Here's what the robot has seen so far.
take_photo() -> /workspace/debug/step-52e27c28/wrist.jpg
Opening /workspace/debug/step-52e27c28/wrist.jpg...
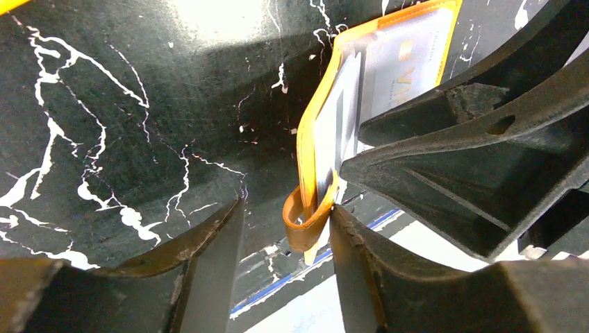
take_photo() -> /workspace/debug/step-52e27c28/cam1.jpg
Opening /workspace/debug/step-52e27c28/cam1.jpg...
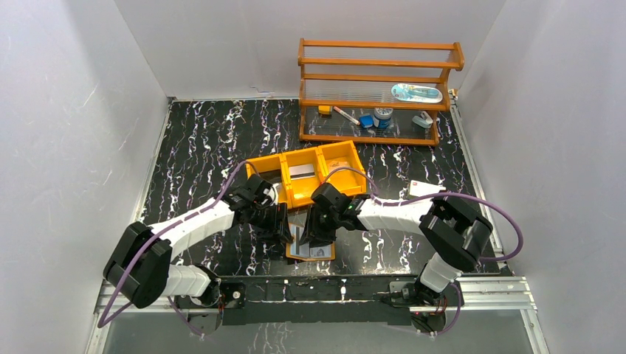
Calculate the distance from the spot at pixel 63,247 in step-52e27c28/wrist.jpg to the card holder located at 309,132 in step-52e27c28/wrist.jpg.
12.7 centimetres

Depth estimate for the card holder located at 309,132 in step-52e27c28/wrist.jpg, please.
11.5 centimetres

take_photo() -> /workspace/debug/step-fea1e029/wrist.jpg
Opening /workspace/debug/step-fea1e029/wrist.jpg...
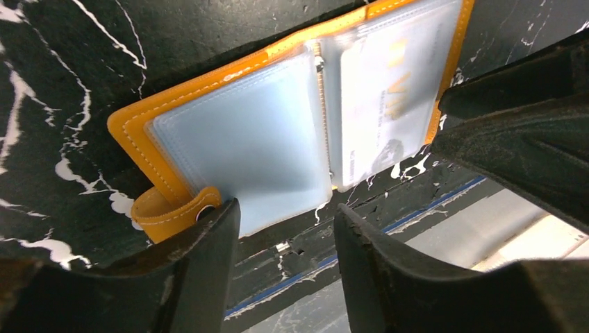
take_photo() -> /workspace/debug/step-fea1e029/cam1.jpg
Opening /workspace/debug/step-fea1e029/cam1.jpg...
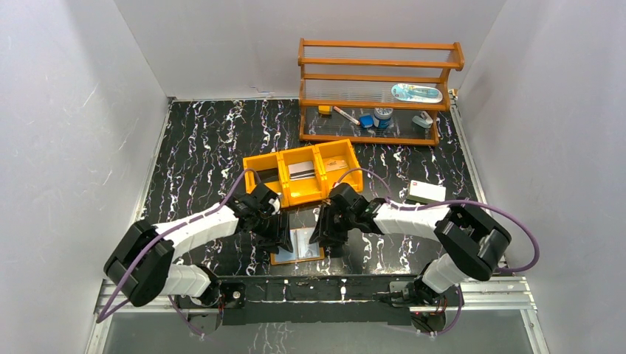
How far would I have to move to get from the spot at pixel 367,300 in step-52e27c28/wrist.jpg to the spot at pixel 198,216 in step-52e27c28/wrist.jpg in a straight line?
12.2 centimetres

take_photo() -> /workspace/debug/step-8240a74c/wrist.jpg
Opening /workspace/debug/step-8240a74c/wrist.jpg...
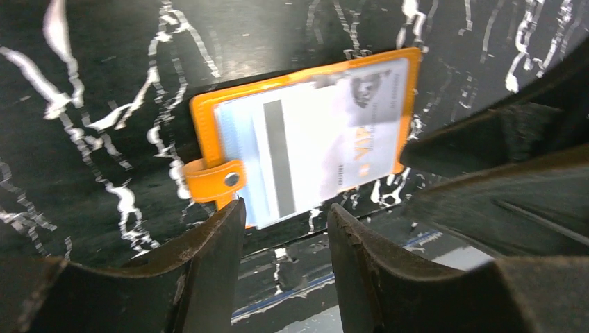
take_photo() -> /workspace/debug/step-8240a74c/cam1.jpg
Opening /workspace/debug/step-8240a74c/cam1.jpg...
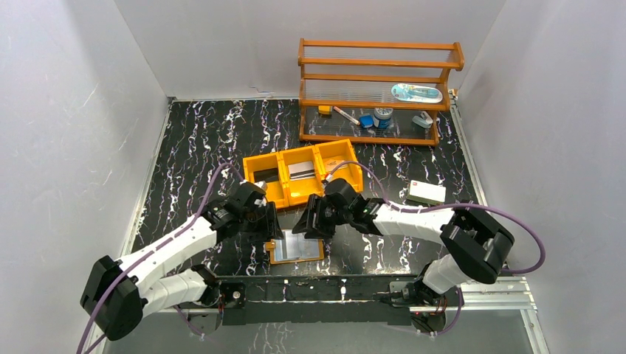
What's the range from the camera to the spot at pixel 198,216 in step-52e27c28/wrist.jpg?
17.4 centimetres

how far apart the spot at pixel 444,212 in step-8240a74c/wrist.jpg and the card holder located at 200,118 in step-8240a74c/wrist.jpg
12.7 centimetres

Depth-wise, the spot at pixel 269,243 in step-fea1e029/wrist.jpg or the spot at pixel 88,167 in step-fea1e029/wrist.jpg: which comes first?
The spot at pixel 88,167 in step-fea1e029/wrist.jpg

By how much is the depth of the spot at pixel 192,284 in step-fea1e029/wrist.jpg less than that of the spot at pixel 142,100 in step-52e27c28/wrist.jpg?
3.7 centimetres

